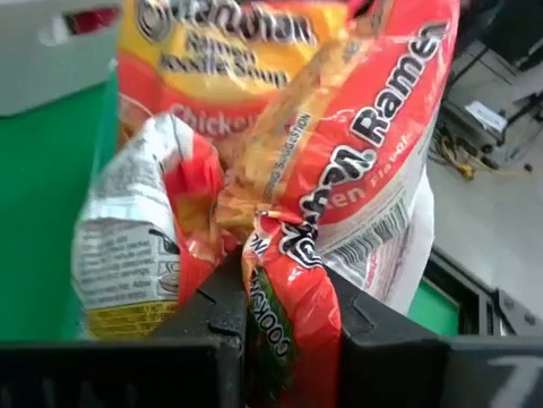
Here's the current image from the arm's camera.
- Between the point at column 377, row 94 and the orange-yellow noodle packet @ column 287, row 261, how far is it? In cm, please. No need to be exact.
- 5 centimetres.
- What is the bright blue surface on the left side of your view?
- The surface on the left is green, not blue.
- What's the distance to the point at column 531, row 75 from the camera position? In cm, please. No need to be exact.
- 315 centimetres.
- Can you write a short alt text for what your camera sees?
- A black gripper pinches crumpled Maruchan chicken ramen packaging above a green surface.
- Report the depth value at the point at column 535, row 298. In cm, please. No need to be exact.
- 196 centimetres.
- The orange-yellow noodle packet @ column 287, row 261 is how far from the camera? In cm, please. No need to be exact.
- 8 centimetres.
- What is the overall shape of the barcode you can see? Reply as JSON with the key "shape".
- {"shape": "rectangular"}
